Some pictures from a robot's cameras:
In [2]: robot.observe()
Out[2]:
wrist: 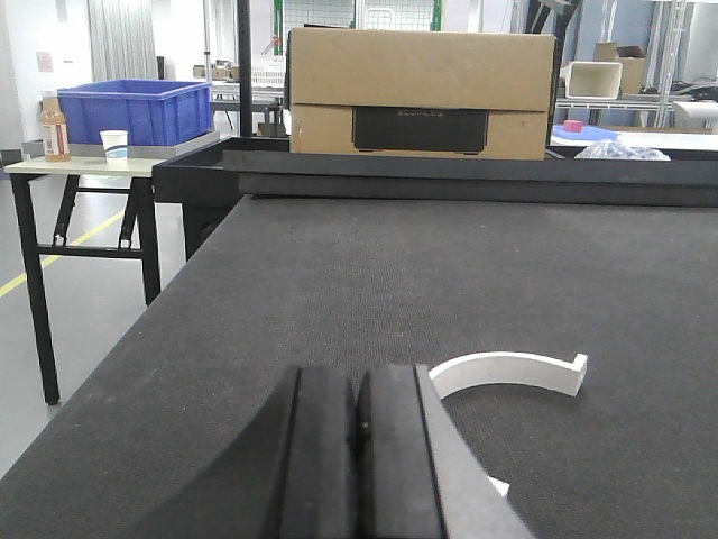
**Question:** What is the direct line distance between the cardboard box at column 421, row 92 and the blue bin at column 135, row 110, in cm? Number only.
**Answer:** 89.1

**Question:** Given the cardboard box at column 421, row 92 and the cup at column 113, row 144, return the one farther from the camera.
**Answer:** cup

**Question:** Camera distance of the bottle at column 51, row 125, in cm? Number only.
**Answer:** 142.1

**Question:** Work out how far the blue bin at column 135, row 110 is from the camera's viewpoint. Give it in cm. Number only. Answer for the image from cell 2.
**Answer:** 150.1

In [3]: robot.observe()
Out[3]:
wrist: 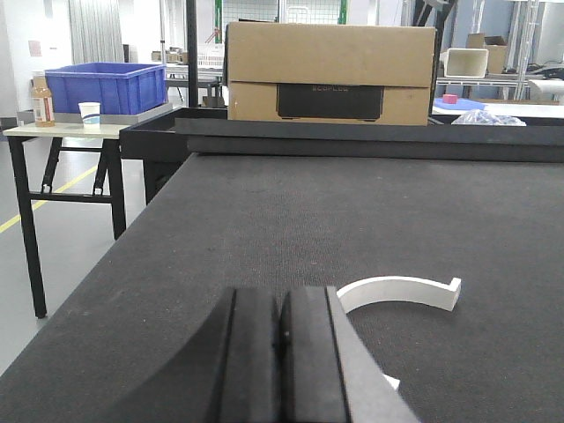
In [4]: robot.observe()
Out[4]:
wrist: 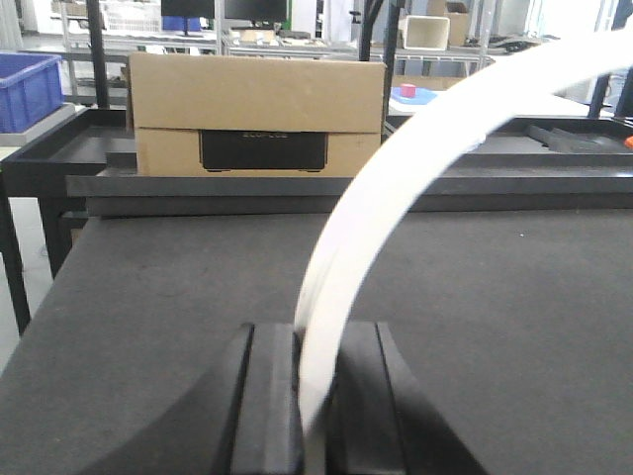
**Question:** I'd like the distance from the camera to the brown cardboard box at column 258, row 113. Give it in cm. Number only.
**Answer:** 88.6

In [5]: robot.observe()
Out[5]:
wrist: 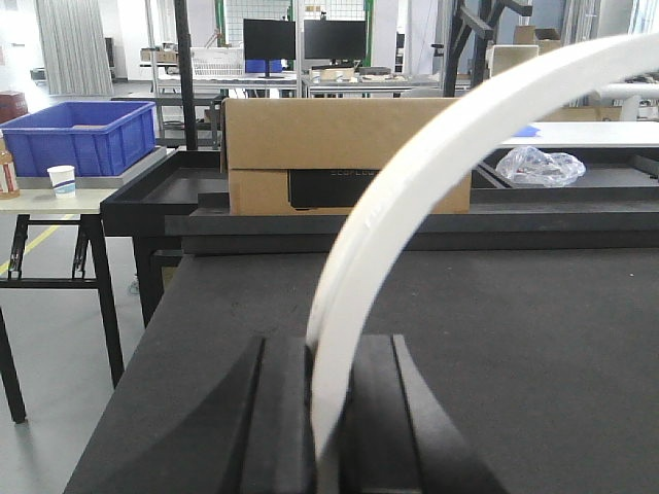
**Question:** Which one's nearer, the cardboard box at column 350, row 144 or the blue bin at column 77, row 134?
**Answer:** cardboard box

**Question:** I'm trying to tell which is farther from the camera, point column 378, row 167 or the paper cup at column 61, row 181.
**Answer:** paper cup at column 61, row 181

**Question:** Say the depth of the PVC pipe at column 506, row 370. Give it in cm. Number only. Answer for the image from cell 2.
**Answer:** 42.4

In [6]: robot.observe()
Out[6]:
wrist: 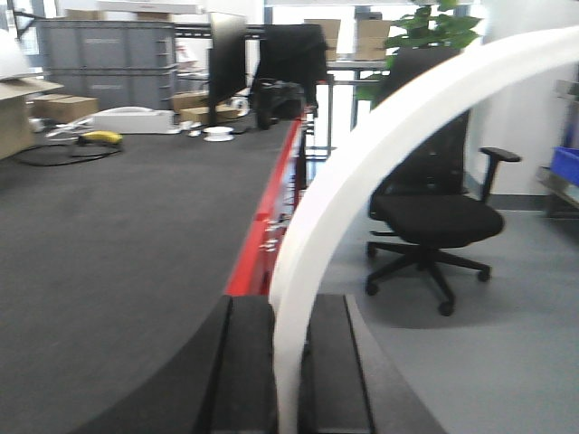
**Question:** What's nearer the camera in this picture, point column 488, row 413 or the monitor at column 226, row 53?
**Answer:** point column 488, row 413

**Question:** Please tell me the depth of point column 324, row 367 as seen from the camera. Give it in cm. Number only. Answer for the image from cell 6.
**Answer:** 8.6

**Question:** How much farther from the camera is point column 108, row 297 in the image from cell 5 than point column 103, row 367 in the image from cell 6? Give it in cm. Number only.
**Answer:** 95.6

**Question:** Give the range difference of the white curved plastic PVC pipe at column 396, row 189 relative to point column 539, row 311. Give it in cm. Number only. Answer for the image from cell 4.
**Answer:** -60.9

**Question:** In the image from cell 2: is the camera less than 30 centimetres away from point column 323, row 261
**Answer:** nope

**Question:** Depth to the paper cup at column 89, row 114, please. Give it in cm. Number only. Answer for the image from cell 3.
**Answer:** 142.7

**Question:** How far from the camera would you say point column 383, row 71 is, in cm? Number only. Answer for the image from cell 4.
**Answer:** 90.4

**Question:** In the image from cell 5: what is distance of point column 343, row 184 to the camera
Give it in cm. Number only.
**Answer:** 94.1

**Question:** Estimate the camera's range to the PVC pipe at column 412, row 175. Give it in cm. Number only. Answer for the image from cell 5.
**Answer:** 8.5

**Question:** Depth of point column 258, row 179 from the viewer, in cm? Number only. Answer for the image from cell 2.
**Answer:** 97.5

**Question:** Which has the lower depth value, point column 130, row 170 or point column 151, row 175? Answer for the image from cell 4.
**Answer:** point column 151, row 175

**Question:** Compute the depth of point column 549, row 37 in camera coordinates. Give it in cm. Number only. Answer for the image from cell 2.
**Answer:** 95.7

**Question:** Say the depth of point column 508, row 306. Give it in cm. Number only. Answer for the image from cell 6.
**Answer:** 204.7

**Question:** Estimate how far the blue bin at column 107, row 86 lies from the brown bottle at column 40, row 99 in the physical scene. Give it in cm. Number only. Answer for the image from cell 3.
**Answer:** 20.8

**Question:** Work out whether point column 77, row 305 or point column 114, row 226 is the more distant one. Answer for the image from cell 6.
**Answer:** point column 114, row 226

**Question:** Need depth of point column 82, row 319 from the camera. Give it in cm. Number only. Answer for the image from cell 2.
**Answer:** 208.1

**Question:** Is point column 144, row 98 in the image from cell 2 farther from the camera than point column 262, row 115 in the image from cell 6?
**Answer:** nope

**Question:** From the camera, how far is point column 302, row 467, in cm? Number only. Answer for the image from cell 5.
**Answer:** 7.1

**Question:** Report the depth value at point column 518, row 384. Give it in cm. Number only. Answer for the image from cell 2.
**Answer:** 42.5

